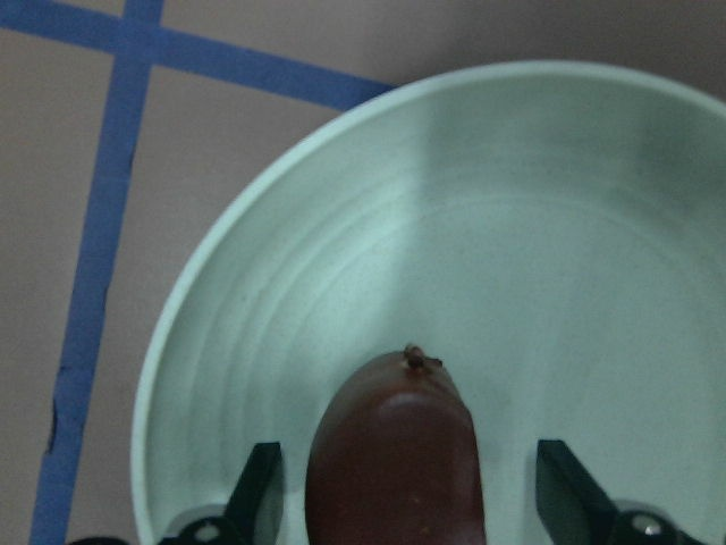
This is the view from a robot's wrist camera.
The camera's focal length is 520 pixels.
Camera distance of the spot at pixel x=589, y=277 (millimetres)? Roughly 149 mm.
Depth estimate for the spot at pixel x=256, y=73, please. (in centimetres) Roughly 14.0 cm.
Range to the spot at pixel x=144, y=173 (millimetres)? Roughly 142 mm.
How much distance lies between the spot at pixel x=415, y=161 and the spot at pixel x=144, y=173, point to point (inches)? Roughly 2.9 in.
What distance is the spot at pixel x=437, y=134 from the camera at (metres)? Roughly 0.130 m.
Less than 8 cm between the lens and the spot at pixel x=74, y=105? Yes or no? No.
